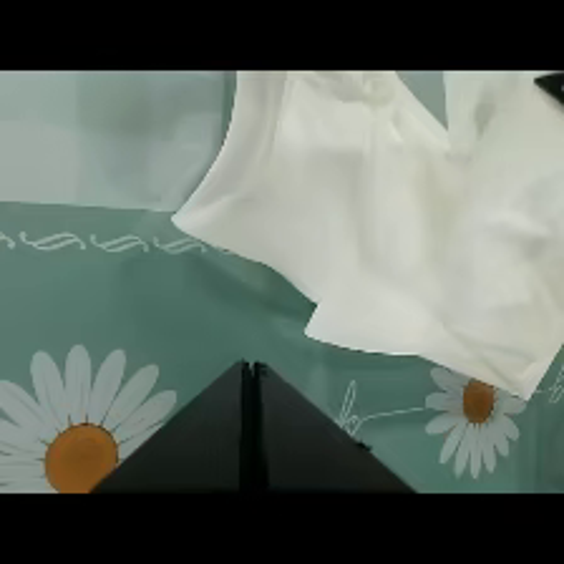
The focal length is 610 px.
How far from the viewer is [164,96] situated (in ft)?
1.09

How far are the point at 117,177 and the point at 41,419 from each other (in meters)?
0.13

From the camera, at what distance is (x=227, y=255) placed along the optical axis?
1.167 feet

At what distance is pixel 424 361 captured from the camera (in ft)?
1.45

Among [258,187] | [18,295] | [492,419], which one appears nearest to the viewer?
[18,295]

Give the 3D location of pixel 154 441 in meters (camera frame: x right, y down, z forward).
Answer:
(-0.023, 0.032, 0.129)

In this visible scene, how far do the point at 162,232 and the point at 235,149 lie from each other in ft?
0.22

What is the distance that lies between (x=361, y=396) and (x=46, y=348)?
0.691 ft

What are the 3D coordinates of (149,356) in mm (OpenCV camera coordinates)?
(-62, 35, 331)

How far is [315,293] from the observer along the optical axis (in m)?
0.38

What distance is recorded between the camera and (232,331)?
358 mm

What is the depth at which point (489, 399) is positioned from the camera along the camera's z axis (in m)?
0.48

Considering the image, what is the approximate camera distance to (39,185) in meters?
0.30

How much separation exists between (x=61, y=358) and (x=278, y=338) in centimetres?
13.1

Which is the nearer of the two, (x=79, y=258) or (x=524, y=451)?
(x=79, y=258)

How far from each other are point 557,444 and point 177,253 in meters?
0.40

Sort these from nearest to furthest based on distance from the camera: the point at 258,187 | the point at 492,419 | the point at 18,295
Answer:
the point at 18,295
the point at 258,187
the point at 492,419

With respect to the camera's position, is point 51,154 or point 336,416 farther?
point 336,416

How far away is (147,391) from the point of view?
331 millimetres

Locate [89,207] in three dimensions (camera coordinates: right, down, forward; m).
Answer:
(-0.090, -0.043, 0.312)

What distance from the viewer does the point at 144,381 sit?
0.33m

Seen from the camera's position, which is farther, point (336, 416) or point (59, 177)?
point (336, 416)

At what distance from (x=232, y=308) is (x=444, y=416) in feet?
0.66
